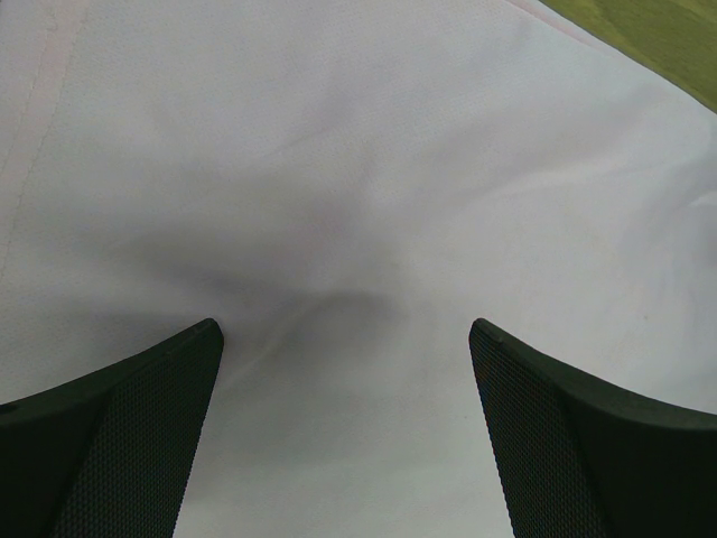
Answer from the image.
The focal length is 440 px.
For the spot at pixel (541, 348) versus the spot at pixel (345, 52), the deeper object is the spot at pixel (541, 348).
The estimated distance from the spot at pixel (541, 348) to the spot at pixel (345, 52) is 15.5 cm.
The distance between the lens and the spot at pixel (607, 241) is 21.3 cm.
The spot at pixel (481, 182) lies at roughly 18.3 cm from the camera.
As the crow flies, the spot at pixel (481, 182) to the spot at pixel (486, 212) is 1.3 cm.
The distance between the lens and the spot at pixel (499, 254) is 19.2 cm.
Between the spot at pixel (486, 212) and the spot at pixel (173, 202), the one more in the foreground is the spot at pixel (173, 202).
